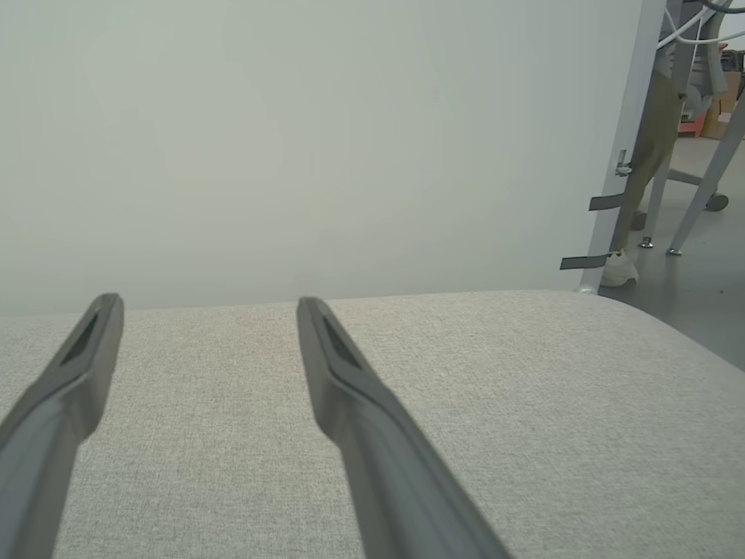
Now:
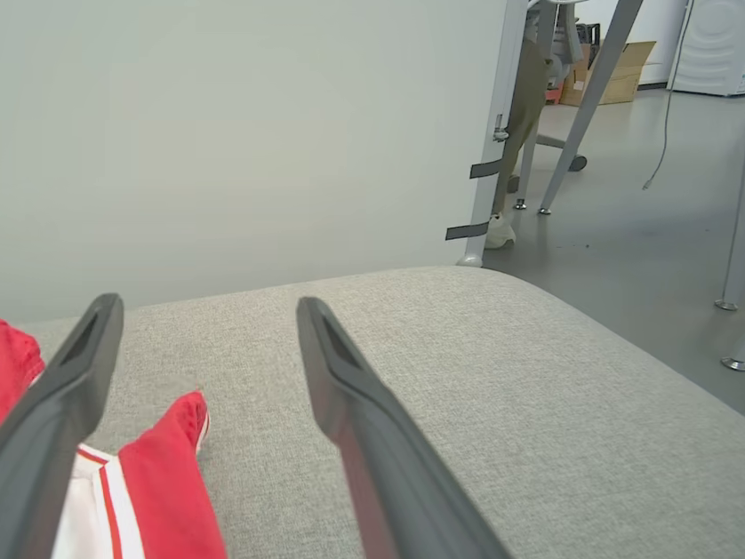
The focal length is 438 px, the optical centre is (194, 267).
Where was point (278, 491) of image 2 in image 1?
hidden
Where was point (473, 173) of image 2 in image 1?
[592, 206]
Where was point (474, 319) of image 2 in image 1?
[585, 335]
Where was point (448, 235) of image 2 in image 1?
[563, 265]
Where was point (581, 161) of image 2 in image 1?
[721, 200]
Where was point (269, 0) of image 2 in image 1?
[399, 41]
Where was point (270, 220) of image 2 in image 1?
[381, 238]
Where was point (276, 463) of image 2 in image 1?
hidden
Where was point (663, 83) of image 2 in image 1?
out of view
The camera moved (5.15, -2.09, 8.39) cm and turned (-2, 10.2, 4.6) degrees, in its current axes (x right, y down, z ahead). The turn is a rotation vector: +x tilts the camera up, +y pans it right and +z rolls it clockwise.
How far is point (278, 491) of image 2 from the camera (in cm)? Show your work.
Match in image 1: hidden, so can't triangulate
Depth ≈ 22.3 cm
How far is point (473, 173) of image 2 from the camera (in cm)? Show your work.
Match in image 1: (592, 206)
Lens distortion: too large to triangulate
Depth ≈ 61.7 cm
